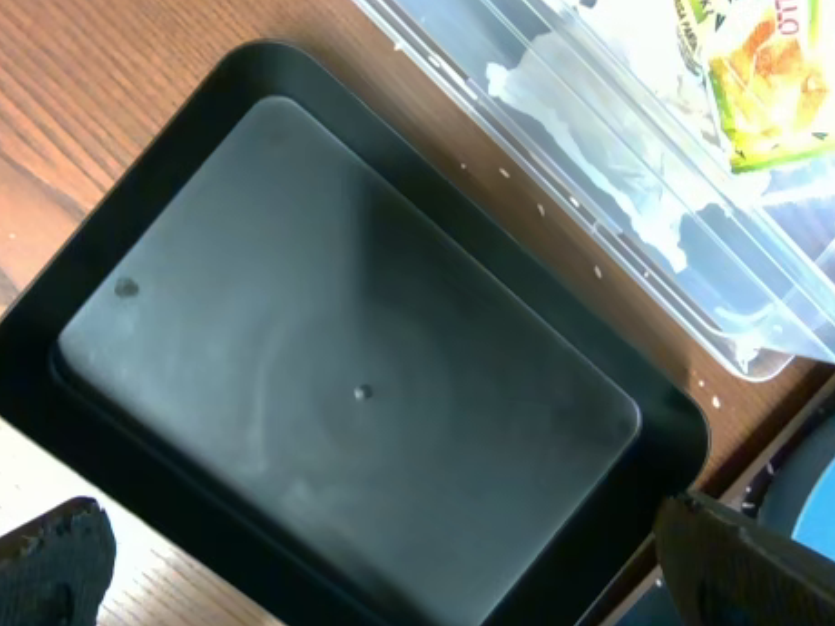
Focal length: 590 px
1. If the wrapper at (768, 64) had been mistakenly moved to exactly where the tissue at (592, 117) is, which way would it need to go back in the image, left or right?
Right
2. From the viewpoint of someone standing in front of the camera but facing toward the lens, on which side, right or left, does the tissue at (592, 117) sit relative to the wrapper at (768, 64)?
Right
